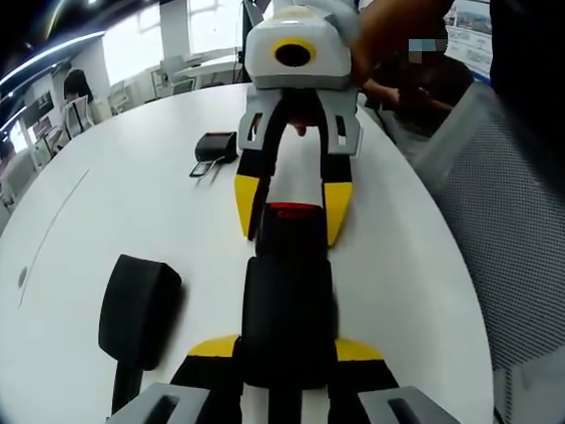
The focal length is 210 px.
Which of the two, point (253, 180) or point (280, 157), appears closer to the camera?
point (253, 180)

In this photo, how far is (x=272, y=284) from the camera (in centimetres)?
11.0

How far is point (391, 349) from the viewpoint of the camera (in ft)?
0.34

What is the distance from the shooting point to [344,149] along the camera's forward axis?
153 mm

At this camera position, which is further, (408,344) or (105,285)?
(105,285)

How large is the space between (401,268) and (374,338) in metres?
0.06

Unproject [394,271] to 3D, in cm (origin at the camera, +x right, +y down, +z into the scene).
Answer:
(8.9, 4.4, 14.6)

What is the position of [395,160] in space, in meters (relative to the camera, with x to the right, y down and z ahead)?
(0.155, -0.075, 0.260)

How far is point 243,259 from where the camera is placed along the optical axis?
15.5 centimetres

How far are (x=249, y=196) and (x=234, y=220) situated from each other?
0.106 ft

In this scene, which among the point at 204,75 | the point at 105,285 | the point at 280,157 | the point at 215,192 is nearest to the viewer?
the point at 105,285

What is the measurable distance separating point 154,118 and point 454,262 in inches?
24.05

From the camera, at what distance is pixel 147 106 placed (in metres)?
0.54

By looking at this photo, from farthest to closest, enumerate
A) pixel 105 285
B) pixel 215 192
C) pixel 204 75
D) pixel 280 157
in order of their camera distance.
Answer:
pixel 204 75, pixel 280 157, pixel 215 192, pixel 105 285

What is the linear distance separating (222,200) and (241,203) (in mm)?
45

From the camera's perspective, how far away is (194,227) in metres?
0.18

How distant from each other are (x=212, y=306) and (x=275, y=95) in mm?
171

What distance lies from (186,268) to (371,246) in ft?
0.49

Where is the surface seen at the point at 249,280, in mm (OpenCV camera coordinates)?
(-18, 38, 113)

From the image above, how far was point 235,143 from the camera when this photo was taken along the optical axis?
248 millimetres

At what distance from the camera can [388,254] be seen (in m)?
0.16

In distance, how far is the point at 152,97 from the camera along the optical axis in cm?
313.5
